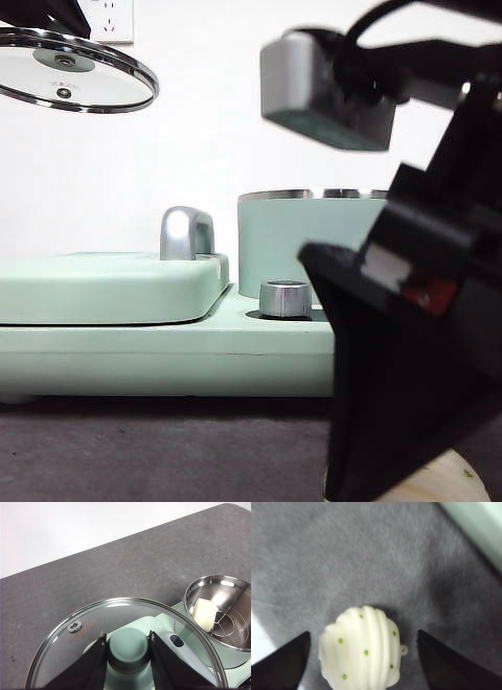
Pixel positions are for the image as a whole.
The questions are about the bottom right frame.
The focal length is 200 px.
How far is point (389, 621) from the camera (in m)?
0.129
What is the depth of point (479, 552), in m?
0.147
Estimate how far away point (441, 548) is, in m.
0.149
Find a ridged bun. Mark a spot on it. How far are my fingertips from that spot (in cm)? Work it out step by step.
Where the fingertips would meet: pixel (364, 637), depth ≈ 12.3 cm
Ridged bun: pixel (362, 649), depth ≈ 11.4 cm
Forward = object depth - fingertip depth = 11.4 - 12.3 = -0.9 cm
Right of the fingertips ≈ -0.1 cm
Down from the fingertips ≈ 0.5 cm
Distance = √(forward² + right² + down²) = √((-0.9)² + (-0.1)² + 0.5²) = 1.0 cm
